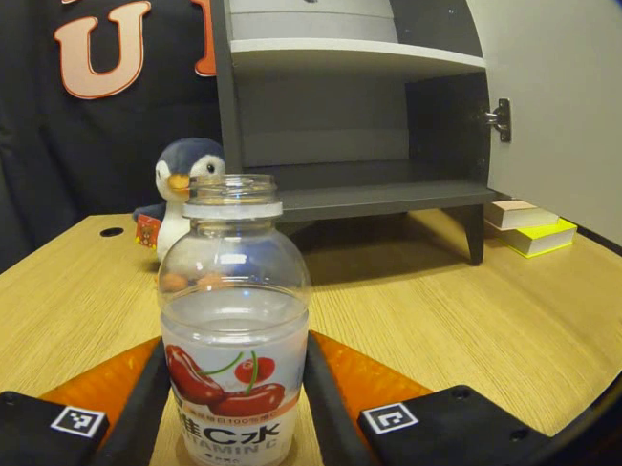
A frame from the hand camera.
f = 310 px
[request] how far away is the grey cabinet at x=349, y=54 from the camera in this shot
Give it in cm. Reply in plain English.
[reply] Approximately 29.8 centimetres.
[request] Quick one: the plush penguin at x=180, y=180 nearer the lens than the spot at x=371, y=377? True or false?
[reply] False.
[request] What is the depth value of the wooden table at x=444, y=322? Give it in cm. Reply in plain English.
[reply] 33.5 centimetres.
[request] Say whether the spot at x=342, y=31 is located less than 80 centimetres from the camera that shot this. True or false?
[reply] True.
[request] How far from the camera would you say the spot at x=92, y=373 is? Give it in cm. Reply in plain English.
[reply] Estimated at 8.5 centimetres.
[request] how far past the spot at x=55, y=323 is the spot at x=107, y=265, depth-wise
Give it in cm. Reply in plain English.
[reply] Around 17.5 centimetres deeper.
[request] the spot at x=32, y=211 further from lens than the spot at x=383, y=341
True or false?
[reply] True.
